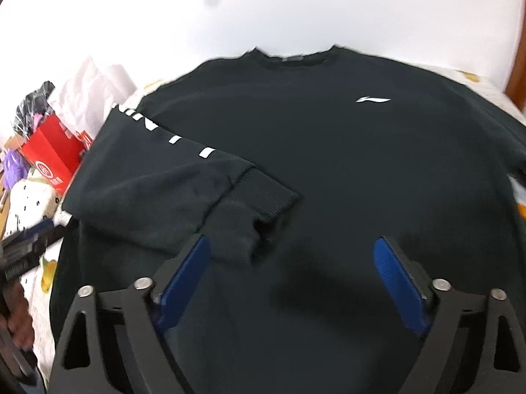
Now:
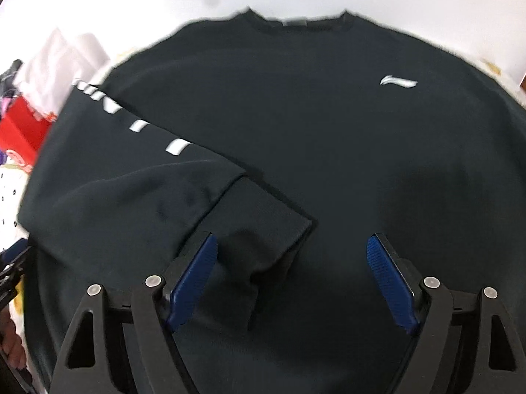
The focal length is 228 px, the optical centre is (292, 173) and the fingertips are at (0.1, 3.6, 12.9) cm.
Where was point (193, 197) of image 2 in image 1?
[217, 182]
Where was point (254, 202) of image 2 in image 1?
[260, 184]
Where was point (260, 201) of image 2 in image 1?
[264, 183]
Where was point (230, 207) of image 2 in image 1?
[243, 187]
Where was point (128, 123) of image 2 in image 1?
[166, 137]
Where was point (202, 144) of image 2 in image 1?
[223, 150]
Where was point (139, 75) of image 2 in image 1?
[170, 103]
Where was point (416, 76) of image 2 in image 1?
[392, 91]
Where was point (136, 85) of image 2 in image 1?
[168, 110]
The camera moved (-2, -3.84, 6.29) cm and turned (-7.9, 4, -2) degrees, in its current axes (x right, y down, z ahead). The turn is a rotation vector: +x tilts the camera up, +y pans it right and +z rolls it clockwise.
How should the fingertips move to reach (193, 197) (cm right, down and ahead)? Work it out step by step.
In image 1: (217, 182)
Lens distortion: small
With the camera's turn undone = (217, 182) rotated by (7.9, -4, 2) degrees = (199, 147)
Parallax in y = 147 - 197 = -50 px
Pixels from centre = 147 - 173 = -26 px
Depth = (focal length * move down - pixels from centre * move ahead) / parallax = (228 * (-3.84) - (-26) * 6.29) / (-50) = (-875.52 - (-163.54)) / (-50) = -711.98 / (-50) = 14.2 cm
Right of the camera: about -6.7 cm
Down from the camera: about 1.6 cm
Offset = (right, down, depth) - fingertips = (-6.7, 1.6, 14.2) - (0.1, 3.6, 12.9) = (-6.8, -2.0, 1.3) cm
Between the fingers? no
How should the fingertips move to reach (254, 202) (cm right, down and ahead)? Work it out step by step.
In image 1: (260, 184)
Lens distortion: small
With the camera's turn undone = (260, 184) rotated by (7.9, -4, 2) degrees = (244, 151)
Parallax in y = 151 - 202 = -51 px
Pixels from centre = 151 - 173 = -22 px
Depth = (focal length * move down - pixels from centre * move ahead) / parallax = (228 * (-3.84) - (-22) * 6.29) / (-51) = (-875.52 - (-138.38)) / (-51) = -737.14 / (-51) = 14.5 cm
Right of the camera = (x - centre x) * depth / focal length = (254 - 292) * 14.5 / 228 = -2.4 cm
Down from the camera = (y - centre y) * depth / focal length = (202 - 173) * 14.5 / 228 = 1.8 cm
Offset = (right, down, depth) - fingertips = (-2.4, 1.8, 14.5) - (0.1, 3.6, 12.9) = (-2.5, -1.8, 1.6) cm
Between the fingers? no
